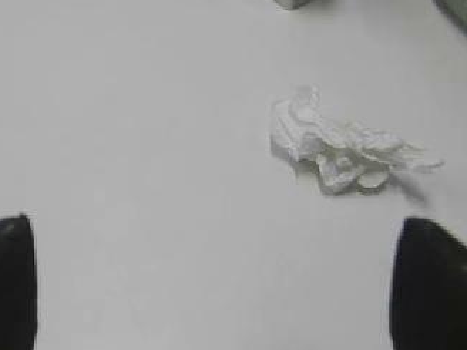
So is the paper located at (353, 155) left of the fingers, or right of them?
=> right
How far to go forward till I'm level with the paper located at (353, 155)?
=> Still 25.0 cm.
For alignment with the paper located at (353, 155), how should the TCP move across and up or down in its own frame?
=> Move 8.4 cm right and 10.6 cm down.
